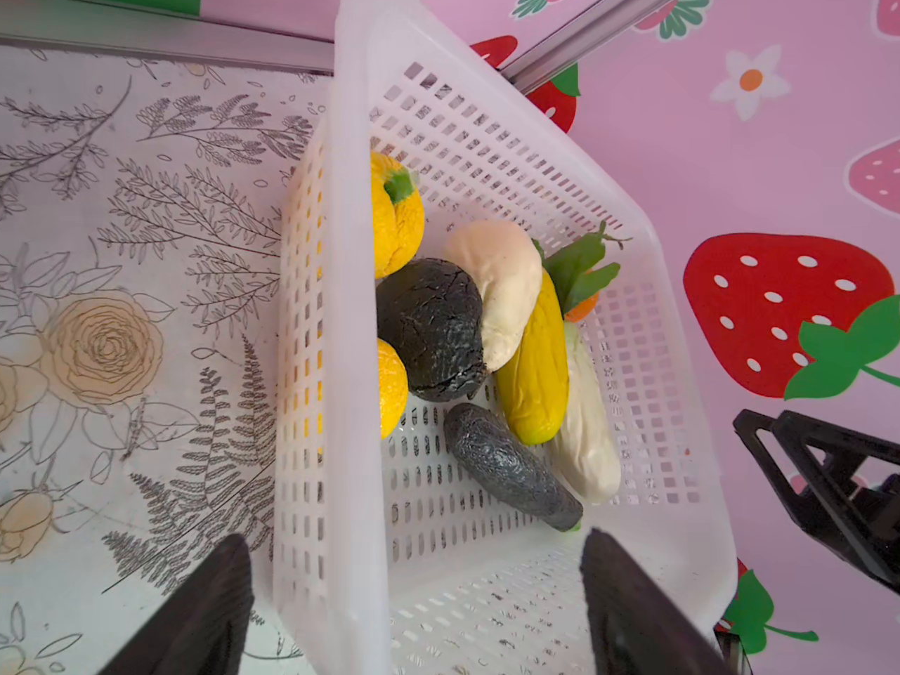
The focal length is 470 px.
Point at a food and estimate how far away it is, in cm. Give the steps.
Location: (499, 461)
Edge pixels: (488, 491), (529, 451)
Size in the image = √((529 - 488)² + (491 - 451)²) = 57 px
Physical size ≈ 3.4 cm
Depth = focal length × physical size / size in the image = 470 × 3.4 / 57 = 28.0 cm
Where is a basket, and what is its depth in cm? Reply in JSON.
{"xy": [424, 587], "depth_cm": 25.8}
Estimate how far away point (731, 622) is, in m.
0.61
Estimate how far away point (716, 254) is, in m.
0.51
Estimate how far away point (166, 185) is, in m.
0.21
